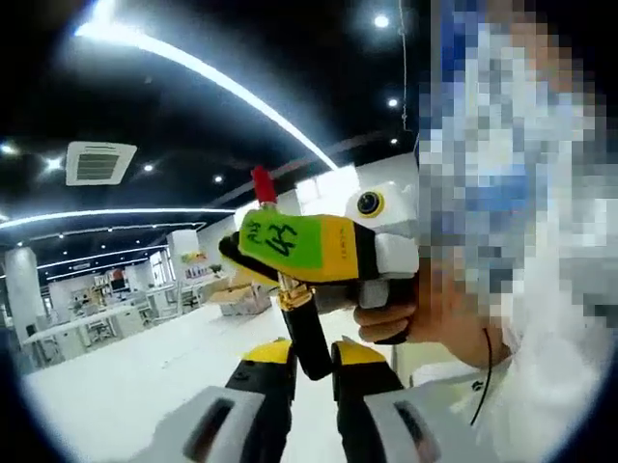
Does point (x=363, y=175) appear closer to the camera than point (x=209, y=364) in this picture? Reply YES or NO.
NO
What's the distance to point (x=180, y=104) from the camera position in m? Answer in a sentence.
From where the picture was taken, point (x=180, y=104) is about 1.7 metres away.
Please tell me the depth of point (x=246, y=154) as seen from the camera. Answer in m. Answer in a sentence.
The distance from the camera to point (x=246, y=154) is 3.6 metres.
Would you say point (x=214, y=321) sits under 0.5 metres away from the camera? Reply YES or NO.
NO
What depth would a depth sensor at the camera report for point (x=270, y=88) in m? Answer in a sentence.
In this image, the depth of point (x=270, y=88) is roughly 2.1 metres.
